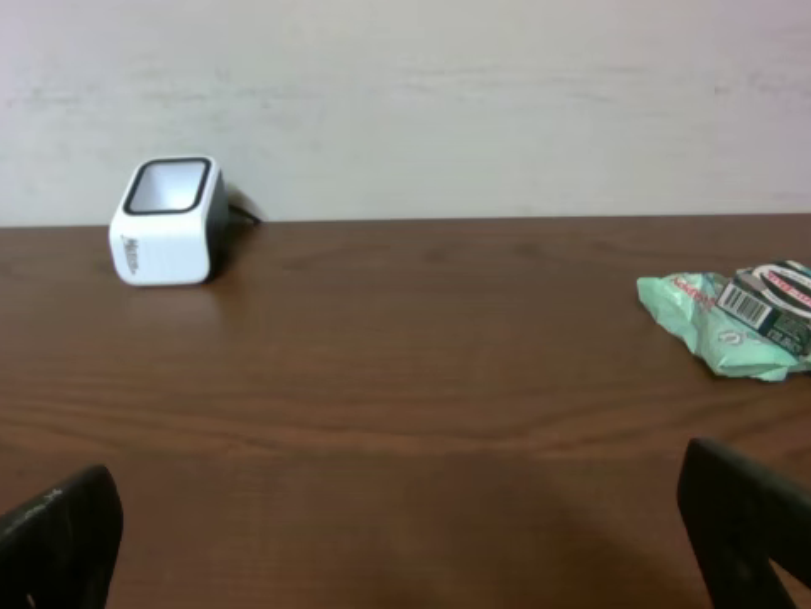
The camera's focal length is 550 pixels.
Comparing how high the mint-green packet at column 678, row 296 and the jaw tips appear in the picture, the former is higher.
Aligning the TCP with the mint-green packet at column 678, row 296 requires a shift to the right.
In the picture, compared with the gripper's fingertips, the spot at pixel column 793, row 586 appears lower.
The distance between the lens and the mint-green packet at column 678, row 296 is 0.401 m.
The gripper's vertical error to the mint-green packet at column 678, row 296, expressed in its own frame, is 0.092 m down.
